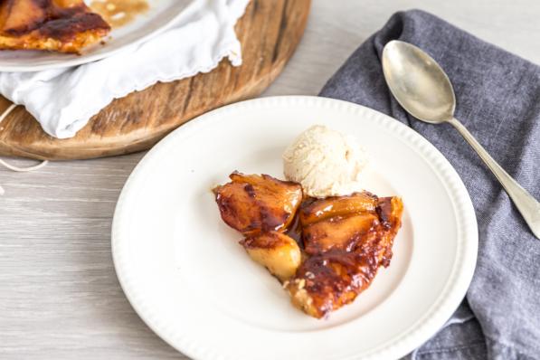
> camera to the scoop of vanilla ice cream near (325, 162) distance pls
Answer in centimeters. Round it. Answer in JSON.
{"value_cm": 64}
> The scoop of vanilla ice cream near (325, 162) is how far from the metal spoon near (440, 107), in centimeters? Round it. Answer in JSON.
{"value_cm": 12}
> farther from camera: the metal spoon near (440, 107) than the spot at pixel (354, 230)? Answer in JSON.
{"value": true}
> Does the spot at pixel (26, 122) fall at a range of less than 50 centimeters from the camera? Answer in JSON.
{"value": false}
